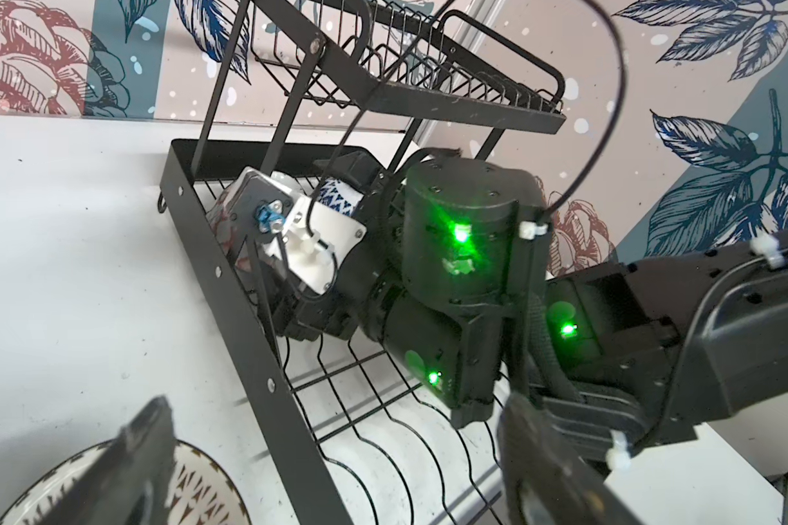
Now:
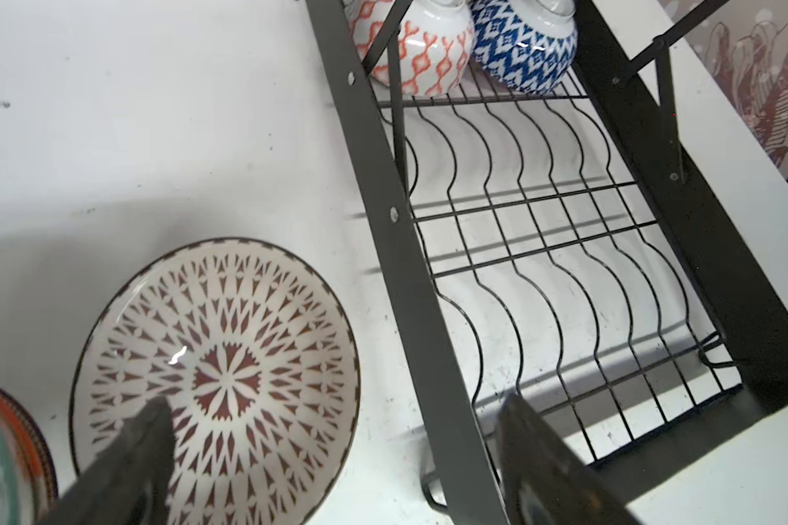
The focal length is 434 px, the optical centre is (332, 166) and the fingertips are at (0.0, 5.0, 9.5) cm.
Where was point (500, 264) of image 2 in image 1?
[375, 414]
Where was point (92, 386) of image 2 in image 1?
out of view
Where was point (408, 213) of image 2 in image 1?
[285, 384]
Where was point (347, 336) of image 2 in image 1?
out of view
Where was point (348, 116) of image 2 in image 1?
[219, 306]
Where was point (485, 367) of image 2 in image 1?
out of view
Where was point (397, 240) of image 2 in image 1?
[278, 410]
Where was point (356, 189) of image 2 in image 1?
[234, 374]
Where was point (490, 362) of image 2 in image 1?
[386, 520]
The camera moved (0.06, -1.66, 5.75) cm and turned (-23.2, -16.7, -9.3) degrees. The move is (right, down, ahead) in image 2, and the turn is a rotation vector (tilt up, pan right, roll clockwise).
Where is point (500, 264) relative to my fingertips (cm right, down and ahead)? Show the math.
In image 1: (375, 414)
Lens distortion: small, but non-square pixels can throw off triangulation
Depth ≈ 31.6 cm
Right of the camera ≈ 12.2 cm
Down from the camera ≈ 6.7 cm
Offset = (right, down, depth) - fingertips = (12.2, 6.7, 31.6) - (0.0, 5.0, 9.5) = (12.2, 1.7, 22.1) cm
Is that point where the fingertips would close? no
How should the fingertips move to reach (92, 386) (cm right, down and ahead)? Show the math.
In image 1: out of view, so can't triangulate
Depth ≈ 17.3 cm
Right of the camera ≈ -9.6 cm
Down from the camera ≈ 8.3 cm
Offset = (right, down, depth) - fingertips = (-9.6, 8.3, 17.3) - (0.0, 5.0, 9.5) = (-9.6, 3.3, 7.8) cm
Is that point where the fingertips would close? no
